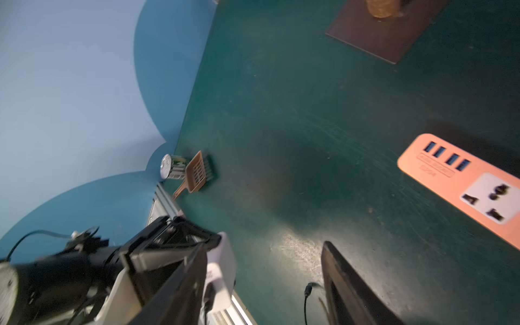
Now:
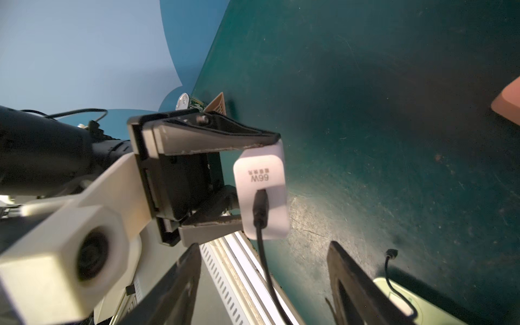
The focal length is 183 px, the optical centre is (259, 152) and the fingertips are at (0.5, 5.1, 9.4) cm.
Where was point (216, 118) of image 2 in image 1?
[181, 226]
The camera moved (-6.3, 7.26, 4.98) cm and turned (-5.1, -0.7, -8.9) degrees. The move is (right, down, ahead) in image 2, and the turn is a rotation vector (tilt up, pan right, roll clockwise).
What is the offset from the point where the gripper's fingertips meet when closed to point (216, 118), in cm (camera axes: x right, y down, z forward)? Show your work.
Same point in image 1: (181, 226)
Lens distortion: small, but non-square pixels can throw off triangulation
Depth by eye ≈ 16.7 cm
Right of the camera ≈ -4.0 cm
Down from the camera ≈ -2.9 cm
From the fingertips = (right, down, depth) - fingertips = (-4.0, -2.9, 16.7) - (0.5, 5.1, 9.4) = (-4.5, -8.0, 7.3) cm
If I closed now, would that point be between the fingertips? no
